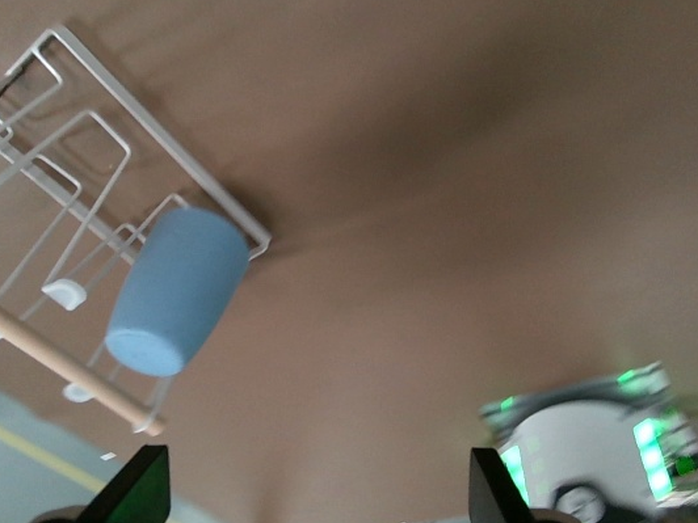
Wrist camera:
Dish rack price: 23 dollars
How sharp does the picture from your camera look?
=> Somewhat soft and blurry
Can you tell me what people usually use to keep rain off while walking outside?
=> An umbrella
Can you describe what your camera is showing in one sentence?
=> A blue cup sits upside down on a white wire rack with a wooden bar, on a plain brown surface, with a device showing green lights at the lower right.
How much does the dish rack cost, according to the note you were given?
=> 23 dollars
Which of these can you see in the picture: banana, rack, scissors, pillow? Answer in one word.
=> Rack
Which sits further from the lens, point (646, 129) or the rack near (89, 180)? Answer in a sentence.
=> Between point (646, 129) and the rack near (89, 180), the one that lies farther from the camera is the rack near (89, 180).
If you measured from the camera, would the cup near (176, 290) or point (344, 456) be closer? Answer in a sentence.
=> Looking at the cup near (176, 290) and point (344, 456), what sits nearer the lens is the cup near (176, 290).
